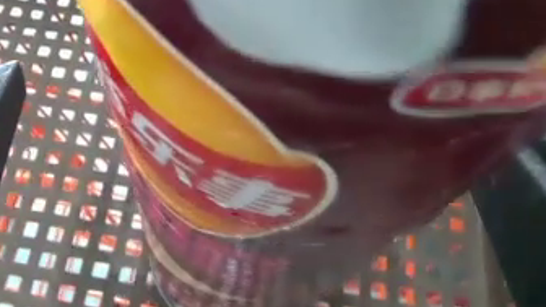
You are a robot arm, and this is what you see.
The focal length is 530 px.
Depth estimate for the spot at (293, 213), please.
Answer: 6 cm, roughly.
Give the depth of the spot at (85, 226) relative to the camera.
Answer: I'd estimate 21 cm.
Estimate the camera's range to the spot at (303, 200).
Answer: 6 cm.
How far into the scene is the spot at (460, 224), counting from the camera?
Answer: The depth is 24 cm.
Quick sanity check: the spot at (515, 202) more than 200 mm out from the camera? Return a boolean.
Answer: false
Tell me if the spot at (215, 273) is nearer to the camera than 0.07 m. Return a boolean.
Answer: false
